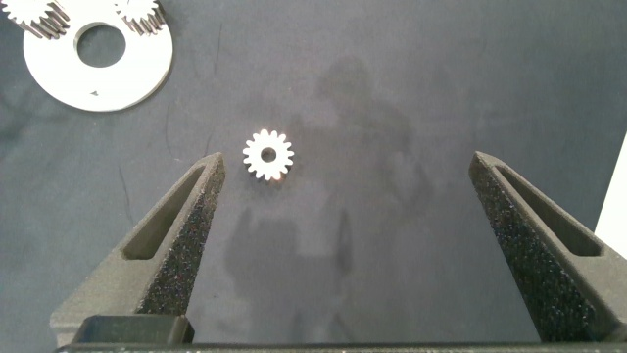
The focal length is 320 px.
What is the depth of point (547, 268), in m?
0.08
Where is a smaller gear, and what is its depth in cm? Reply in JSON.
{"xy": [268, 146], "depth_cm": 31.3}
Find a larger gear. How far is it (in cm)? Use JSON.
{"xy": [37, 15], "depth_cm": 29.3}
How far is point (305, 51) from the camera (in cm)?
35.9
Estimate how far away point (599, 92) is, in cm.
40.7
